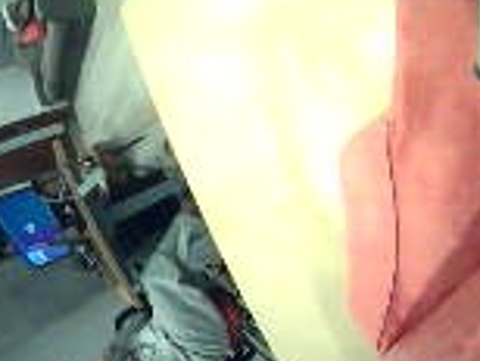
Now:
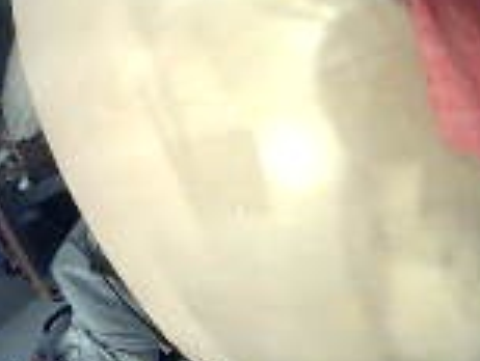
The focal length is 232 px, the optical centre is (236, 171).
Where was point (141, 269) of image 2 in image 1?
[289, 322]
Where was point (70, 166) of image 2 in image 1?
[234, 242]
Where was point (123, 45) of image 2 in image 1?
[342, 197]
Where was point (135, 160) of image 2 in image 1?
[326, 267]
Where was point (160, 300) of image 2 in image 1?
[295, 341]
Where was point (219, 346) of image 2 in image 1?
out of view
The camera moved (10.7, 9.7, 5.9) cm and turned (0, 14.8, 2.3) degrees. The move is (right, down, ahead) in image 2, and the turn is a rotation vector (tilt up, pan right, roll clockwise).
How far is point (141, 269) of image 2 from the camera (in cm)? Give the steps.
Same point in image 1: (289, 322)
Lens distortion: too large to triangulate
Estimated depth ≈ 22.5 cm
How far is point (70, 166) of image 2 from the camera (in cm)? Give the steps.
Same point in image 1: (234, 242)
Lens distortion: too large to triangulate
Estimated depth ≈ 21.7 cm
